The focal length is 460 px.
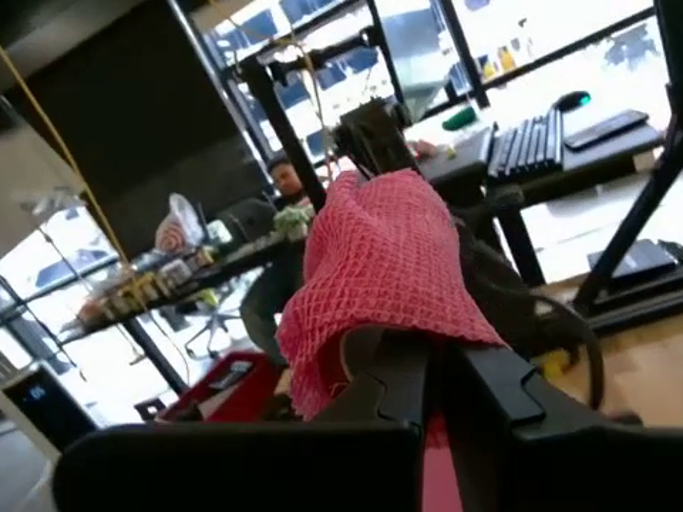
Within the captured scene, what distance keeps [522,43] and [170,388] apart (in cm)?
326.4

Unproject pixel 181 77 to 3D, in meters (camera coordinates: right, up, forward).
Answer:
(-1.089, 1.226, 3.272)

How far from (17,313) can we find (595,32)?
191.65 inches

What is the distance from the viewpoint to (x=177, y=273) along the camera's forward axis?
237.0 cm

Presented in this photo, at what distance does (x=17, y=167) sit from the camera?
373.5 cm

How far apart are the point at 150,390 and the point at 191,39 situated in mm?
2458

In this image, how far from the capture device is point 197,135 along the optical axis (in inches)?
133.07

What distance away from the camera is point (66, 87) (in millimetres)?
3428

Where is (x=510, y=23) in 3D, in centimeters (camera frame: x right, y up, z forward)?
(106.8, 147.4, 282.0)

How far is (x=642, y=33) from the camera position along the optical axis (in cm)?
264.9

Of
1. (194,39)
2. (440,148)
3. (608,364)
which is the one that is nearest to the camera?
(608,364)

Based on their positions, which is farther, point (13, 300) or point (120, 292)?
point (13, 300)

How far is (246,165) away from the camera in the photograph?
11.137 ft

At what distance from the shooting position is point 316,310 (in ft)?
0.34

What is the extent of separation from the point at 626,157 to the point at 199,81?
3.04 m

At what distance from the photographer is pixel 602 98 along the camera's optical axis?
1.13 meters

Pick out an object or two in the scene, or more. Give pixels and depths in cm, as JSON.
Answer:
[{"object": "bandage", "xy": [382, 270], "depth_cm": 10.2}]

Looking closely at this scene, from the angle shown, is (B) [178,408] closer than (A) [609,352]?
No
